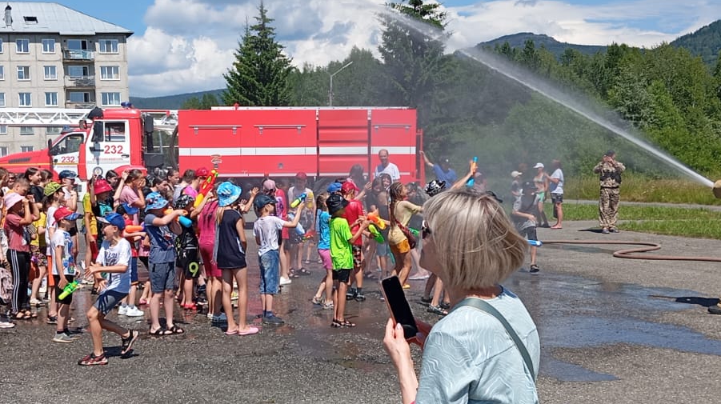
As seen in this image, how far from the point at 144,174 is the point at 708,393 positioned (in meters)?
7.77

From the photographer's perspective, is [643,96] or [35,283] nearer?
[35,283]

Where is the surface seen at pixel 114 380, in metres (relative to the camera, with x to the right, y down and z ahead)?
(-2.25, 1.63, 7.30)

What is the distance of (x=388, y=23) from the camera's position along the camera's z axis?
31.7 meters

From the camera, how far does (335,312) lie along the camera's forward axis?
10096 millimetres

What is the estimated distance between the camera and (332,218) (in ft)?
34.6

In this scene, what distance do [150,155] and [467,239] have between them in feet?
82.7

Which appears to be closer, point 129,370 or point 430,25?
point 129,370

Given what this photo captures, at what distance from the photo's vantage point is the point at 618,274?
46.6ft

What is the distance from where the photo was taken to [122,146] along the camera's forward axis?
26.1 m

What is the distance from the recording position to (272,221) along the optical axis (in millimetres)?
10056

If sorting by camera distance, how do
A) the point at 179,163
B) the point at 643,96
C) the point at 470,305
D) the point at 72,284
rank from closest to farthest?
the point at 470,305 < the point at 72,284 < the point at 179,163 < the point at 643,96

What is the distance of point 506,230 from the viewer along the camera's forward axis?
2369 millimetres

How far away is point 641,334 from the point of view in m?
9.53

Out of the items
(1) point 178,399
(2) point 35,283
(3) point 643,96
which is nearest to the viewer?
(1) point 178,399

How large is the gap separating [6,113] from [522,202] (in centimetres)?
2628

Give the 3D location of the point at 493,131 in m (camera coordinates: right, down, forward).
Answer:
(6.00, -3.21, 38.52)

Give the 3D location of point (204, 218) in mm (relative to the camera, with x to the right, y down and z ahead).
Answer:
(-1918, 196, 9954)

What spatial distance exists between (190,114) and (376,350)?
17677mm

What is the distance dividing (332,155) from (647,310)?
1518 centimetres

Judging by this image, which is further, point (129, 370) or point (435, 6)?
point (435, 6)

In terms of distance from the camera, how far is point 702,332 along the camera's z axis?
9621mm

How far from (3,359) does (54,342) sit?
86 centimetres
